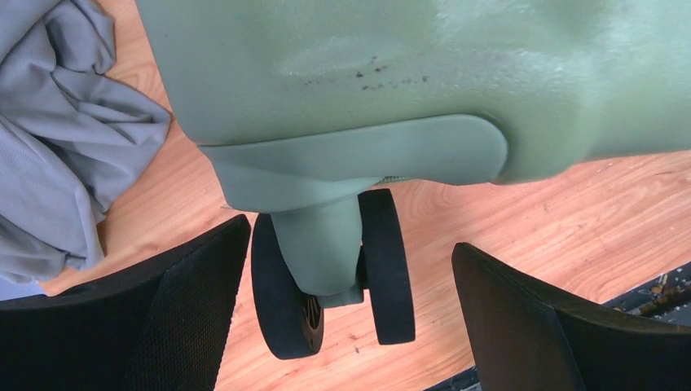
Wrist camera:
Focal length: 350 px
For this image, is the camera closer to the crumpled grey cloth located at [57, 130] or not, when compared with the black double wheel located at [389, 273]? no
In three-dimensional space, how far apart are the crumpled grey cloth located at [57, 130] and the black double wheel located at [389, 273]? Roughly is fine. 250 mm
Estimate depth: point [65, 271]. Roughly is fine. 312 mm
